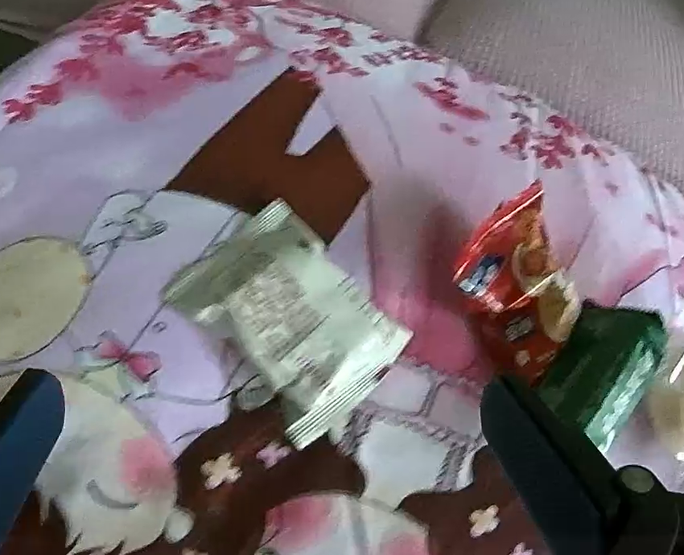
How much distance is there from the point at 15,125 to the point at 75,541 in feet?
0.705

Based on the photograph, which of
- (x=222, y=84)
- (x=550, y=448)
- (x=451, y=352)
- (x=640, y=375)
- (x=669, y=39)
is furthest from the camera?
(x=669, y=39)

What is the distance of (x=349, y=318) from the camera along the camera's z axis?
0.638ft

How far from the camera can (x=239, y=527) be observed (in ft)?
0.566

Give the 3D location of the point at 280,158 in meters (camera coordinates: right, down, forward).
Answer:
(-0.030, -0.059, 0.240)

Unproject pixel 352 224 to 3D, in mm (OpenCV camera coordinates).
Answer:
(5, -25, 231)

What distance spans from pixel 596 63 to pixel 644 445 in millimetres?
318

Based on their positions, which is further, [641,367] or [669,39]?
[669,39]

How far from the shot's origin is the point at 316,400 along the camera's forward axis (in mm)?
182

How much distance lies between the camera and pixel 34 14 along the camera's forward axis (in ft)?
1.510

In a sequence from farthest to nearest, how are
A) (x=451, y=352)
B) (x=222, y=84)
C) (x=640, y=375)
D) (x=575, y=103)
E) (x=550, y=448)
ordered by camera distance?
(x=575, y=103) → (x=222, y=84) → (x=451, y=352) → (x=640, y=375) → (x=550, y=448)

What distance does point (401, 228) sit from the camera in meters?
0.238

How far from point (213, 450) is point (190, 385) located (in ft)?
0.090

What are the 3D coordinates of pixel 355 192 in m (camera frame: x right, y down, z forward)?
(0.007, -0.041, 0.241)

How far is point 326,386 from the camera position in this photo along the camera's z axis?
0.604 ft

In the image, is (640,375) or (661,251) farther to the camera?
(661,251)

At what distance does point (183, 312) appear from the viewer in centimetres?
19.3

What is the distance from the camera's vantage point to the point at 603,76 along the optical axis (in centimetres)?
36.0

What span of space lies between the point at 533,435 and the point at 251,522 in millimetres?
127

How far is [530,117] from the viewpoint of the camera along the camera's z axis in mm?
310

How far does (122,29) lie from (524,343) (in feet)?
0.976

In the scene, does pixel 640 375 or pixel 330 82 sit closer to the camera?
pixel 640 375

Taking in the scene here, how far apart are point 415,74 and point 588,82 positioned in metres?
0.169
